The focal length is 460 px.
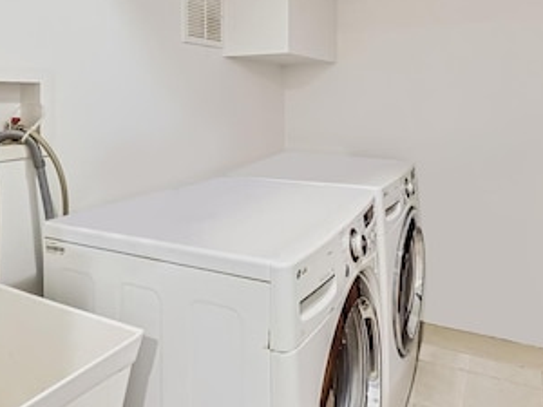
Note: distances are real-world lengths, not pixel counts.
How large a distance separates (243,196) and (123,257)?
56cm

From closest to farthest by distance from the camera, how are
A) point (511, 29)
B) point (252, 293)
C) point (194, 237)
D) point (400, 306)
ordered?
point (252, 293), point (194, 237), point (400, 306), point (511, 29)

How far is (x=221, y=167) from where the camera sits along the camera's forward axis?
226 cm

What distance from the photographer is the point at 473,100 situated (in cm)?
234

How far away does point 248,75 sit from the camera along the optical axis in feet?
7.97

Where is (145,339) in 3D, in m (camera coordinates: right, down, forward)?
(-0.28, 0.30, 1.07)

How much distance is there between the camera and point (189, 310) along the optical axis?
1008 millimetres

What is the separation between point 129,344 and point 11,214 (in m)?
0.71

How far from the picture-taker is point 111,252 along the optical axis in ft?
3.69

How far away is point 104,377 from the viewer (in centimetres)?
87

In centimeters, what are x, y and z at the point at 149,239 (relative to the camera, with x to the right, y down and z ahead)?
(-28, 8, 108)

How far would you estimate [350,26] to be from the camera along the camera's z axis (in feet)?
8.48

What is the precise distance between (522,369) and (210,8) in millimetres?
2243

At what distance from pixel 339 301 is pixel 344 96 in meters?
1.81

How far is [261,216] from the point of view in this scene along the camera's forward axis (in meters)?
1.30

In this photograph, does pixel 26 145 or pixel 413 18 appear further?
pixel 413 18

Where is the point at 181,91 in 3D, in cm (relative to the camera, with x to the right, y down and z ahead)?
(-38, -49, 195)

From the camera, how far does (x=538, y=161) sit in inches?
88.7

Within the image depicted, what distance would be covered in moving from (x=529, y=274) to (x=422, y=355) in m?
0.68

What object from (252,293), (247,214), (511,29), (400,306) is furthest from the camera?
(511,29)

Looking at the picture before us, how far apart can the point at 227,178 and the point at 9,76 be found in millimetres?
890

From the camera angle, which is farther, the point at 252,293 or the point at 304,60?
the point at 304,60

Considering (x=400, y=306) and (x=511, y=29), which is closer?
(x=400, y=306)
